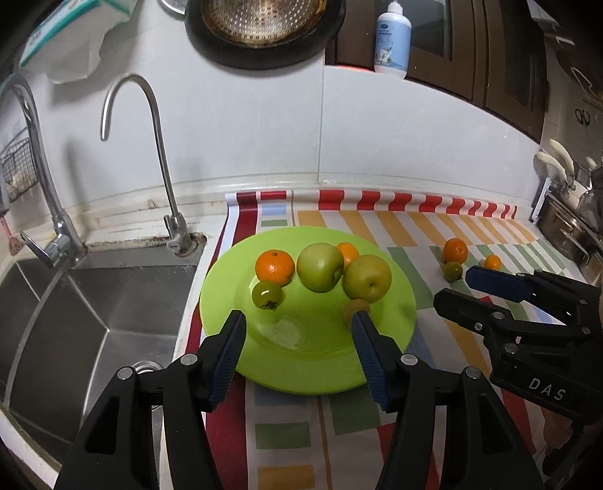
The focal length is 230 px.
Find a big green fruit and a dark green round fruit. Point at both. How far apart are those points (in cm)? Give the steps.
Big green fruit: at (319, 261), depth ≈ 22.7 cm
Dark green round fruit: at (267, 295), depth ≈ 21.2 cm
Difference in the image plane ≈ 5.9 cm
Depth difference = 22.7 − 21.2 = 1.5 cm
Distance = √(difference in the image plane² + depth difference²) = √(5.9² + 1.5²) = 6.1 cm
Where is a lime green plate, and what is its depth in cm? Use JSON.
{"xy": [298, 348], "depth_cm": 19.2}
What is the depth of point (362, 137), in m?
0.341
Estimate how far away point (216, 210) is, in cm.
38.2
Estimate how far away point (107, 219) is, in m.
0.356
